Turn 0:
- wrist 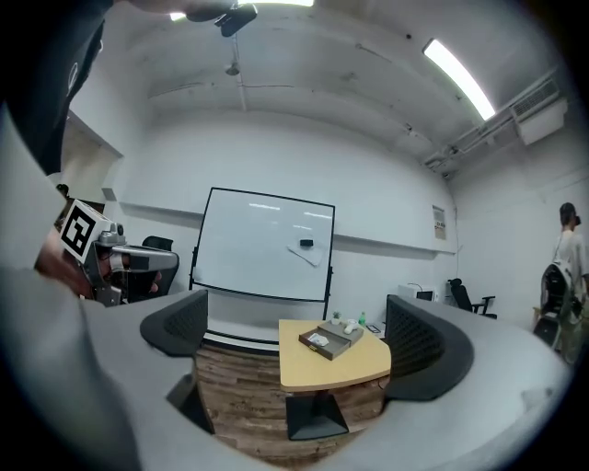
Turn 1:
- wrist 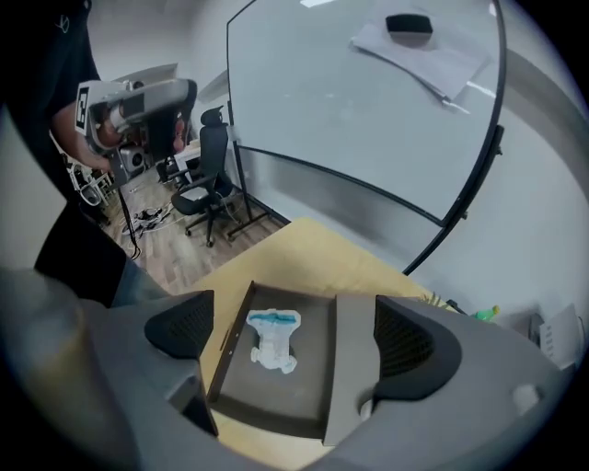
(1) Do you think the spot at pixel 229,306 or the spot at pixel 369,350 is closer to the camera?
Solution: The spot at pixel 369,350.
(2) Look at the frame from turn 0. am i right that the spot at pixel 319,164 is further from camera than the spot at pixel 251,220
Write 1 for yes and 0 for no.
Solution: 1
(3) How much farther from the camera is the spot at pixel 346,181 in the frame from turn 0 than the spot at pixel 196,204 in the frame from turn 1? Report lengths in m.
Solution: 0.50 metres.
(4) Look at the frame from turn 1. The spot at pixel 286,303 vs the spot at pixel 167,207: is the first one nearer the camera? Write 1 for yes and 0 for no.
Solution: 1
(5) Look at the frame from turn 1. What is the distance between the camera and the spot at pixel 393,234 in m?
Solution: Roughly 0.71 metres.
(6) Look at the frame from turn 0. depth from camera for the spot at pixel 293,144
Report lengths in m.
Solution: Roughly 1.60 metres.
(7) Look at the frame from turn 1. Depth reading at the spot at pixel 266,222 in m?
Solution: Roughly 1.71 metres.
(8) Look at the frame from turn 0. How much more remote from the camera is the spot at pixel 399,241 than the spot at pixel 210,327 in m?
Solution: Roughly 0.35 metres.
